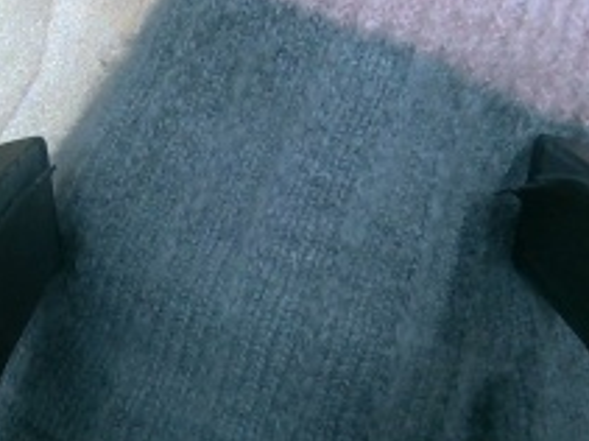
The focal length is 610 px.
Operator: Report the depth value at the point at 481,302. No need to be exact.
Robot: 9 centimetres
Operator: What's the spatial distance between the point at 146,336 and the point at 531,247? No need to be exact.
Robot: 6 centimetres
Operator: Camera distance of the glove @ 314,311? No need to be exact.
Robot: 8 centimetres
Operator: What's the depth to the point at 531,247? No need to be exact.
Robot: 9 centimetres
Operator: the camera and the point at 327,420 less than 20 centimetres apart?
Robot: yes
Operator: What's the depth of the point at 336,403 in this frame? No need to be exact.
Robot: 9 centimetres
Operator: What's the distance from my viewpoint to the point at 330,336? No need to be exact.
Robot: 8 centimetres
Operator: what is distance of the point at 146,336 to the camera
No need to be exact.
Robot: 9 centimetres
